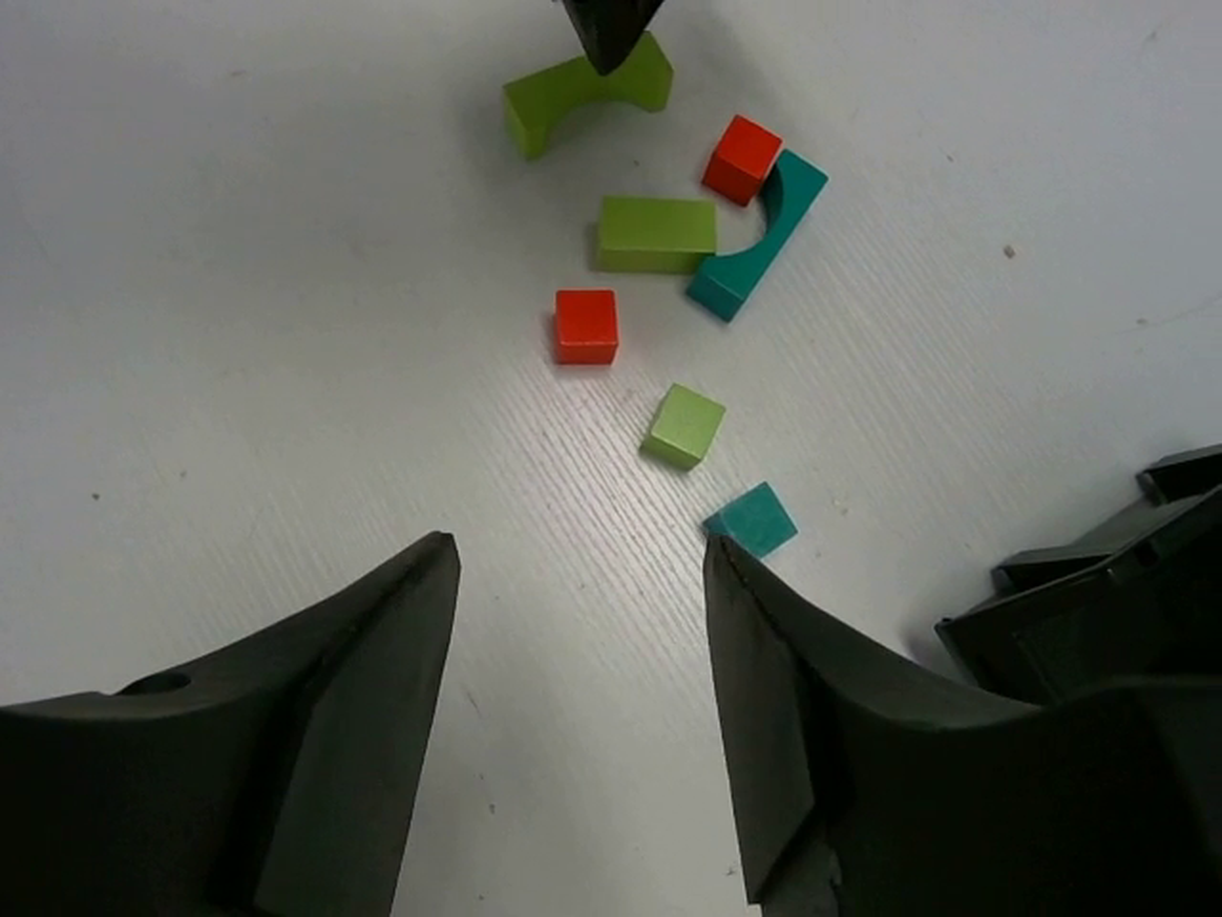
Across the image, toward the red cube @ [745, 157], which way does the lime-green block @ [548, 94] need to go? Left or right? right
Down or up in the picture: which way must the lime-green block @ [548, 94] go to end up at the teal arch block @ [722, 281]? down
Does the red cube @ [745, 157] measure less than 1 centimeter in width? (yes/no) No.
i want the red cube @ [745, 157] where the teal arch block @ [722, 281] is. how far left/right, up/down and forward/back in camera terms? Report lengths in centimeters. 1 to the left; 6 down; 1 back
